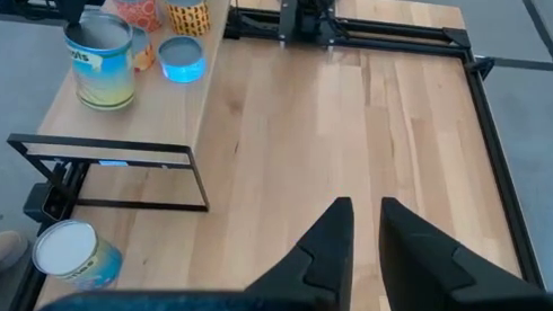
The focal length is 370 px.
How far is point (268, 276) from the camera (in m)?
0.061
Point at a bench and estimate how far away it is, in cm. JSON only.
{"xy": [348, 120], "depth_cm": 72.1}
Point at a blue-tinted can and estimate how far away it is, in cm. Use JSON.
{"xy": [181, 59], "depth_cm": 52.8}
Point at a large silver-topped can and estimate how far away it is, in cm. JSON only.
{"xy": [101, 58], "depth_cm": 41.0}
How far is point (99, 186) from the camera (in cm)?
58.8
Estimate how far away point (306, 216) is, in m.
0.603
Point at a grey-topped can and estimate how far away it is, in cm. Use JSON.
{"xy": [134, 1], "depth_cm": 52.2}
